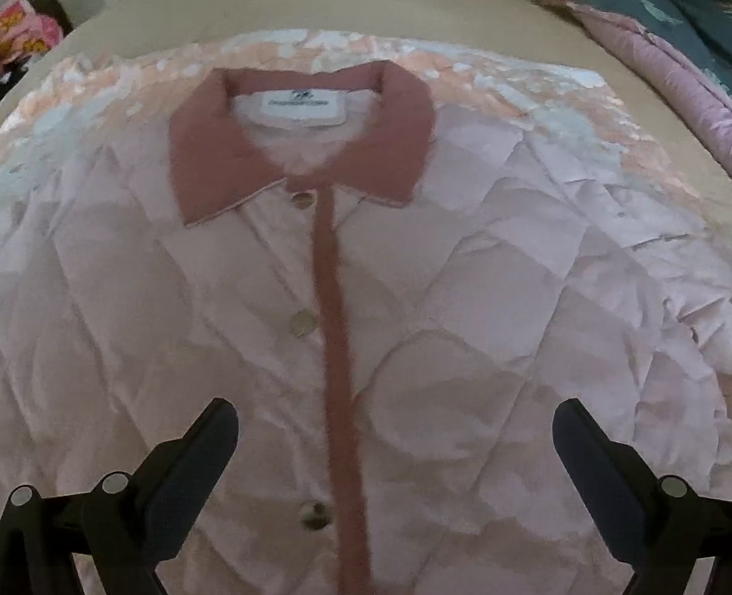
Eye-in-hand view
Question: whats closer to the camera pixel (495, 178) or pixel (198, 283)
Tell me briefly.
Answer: Out of pixel (495, 178) and pixel (198, 283), closest to the camera is pixel (198, 283).

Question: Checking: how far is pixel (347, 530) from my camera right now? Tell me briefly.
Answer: Pixel (347, 530) sits 0.15 meters from the camera.

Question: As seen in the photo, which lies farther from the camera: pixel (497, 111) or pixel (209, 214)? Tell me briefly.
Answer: From the camera's viewpoint, the farther of pixel (497, 111) and pixel (209, 214) is pixel (497, 111).

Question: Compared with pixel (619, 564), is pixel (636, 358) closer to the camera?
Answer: No

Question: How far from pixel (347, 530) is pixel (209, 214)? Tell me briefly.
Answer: The straight-line distance between pixel (209, 214) and pixel (347, 530) is 0.21 meters.

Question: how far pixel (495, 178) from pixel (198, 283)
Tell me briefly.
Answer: The distance from pixel (495, 178) to pixel (198, 283) is 0.22 meters.

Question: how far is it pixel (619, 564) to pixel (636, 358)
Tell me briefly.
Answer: The straight-line distance between pixel (619, 564) and pixel (636, 358) is 0.12 meters.

